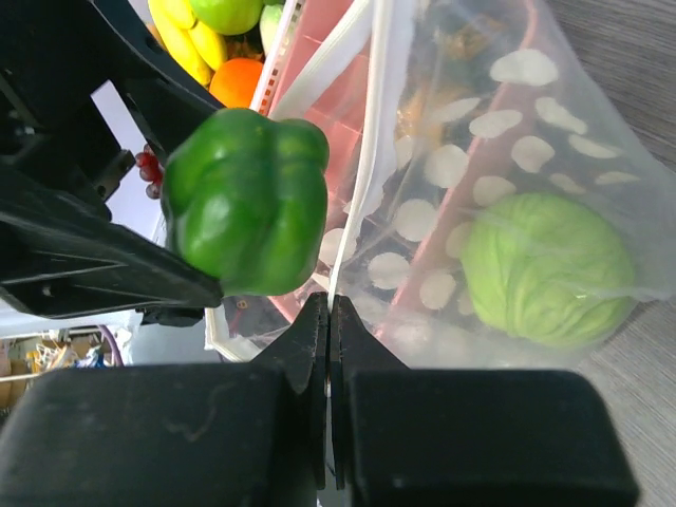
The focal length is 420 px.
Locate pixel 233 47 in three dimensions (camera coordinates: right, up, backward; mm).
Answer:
(-119, 233, -464)

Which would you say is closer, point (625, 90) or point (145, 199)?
point (625, 90)

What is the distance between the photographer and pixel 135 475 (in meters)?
0.030

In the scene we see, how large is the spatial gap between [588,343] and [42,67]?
0.343 meters

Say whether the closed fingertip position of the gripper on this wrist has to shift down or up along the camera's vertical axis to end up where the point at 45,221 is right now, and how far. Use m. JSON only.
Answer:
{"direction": "up", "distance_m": 0.028}

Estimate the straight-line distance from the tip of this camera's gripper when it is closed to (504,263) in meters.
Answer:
0.171

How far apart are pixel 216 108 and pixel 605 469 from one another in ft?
0.632

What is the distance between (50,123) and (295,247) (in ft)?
0.381

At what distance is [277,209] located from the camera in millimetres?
149

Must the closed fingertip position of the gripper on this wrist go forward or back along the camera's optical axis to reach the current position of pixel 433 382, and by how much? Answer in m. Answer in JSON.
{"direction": "back", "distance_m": 0.115}

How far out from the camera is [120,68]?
0.181m

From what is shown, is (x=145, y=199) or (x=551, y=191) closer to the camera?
(x=551, y=191)

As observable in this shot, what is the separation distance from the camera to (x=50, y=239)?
14.1 cm

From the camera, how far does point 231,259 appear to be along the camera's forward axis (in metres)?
0.149

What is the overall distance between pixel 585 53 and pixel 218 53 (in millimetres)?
354

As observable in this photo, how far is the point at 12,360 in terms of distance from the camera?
11.102 ft

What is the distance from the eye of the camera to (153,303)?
16.4cm

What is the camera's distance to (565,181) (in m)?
0.280

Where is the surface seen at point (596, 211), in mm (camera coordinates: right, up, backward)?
(170, 27, -272)

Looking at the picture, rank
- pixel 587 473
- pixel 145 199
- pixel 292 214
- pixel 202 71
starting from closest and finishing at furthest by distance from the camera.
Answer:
pixel 587 473, pixel 292 214, pixel 202 71, pixel 145 199

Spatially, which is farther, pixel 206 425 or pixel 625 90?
pixel 625 90

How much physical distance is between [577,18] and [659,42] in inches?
2.31

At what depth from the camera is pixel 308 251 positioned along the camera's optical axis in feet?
0.525

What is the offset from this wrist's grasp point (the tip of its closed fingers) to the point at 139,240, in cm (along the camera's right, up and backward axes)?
(-6.8, 2.2, 0.3)

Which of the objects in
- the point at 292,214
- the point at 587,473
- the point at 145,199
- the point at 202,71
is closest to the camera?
the point at 587,473

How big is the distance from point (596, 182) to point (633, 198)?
2.4cm

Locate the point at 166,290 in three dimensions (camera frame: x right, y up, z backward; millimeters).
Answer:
(-65, -14, -156)
